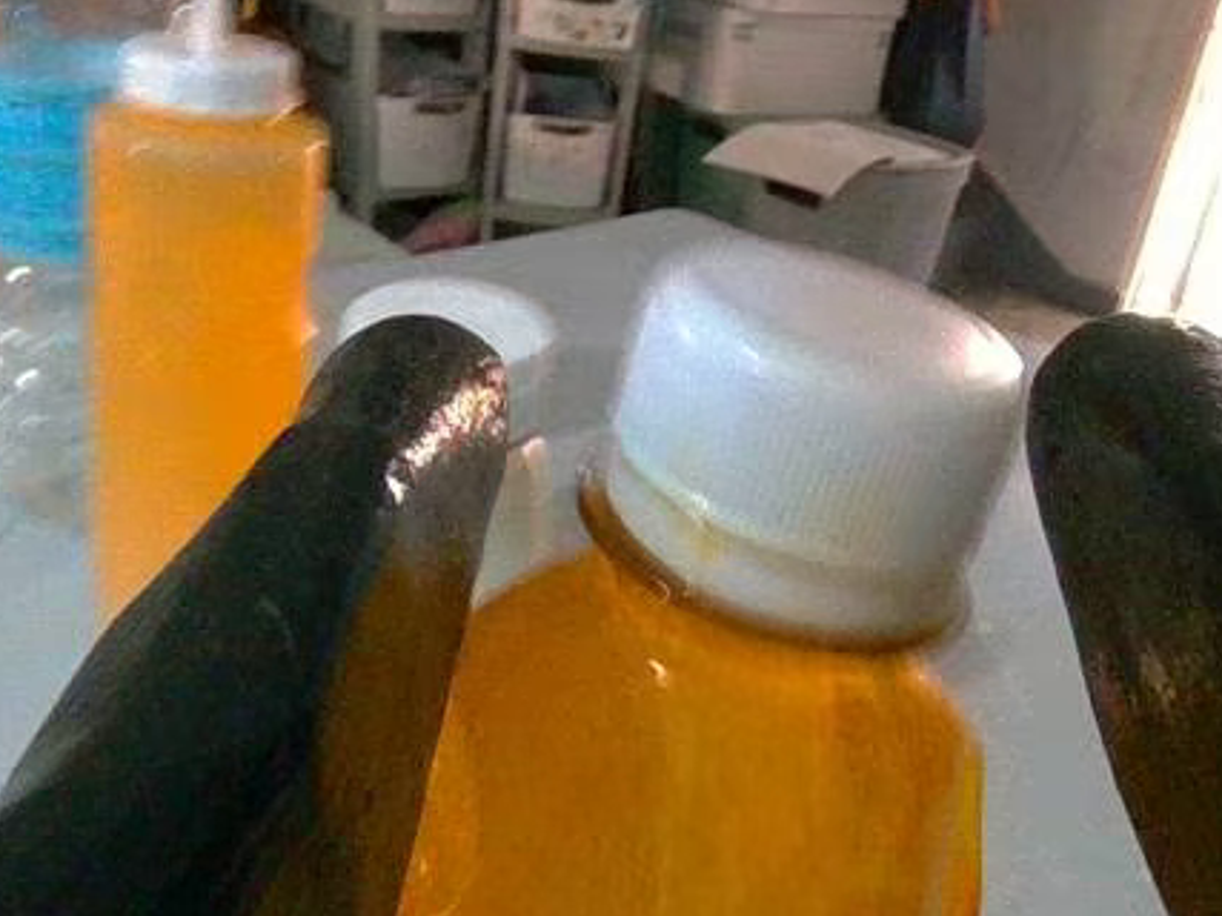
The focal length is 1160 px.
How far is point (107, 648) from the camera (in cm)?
6.2
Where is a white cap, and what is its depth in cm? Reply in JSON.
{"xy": [817, 416], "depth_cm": 8.0}
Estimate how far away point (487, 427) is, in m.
0.089
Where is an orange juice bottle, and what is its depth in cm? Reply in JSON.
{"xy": [204, 167], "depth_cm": 26.4}
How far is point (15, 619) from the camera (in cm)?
32.3
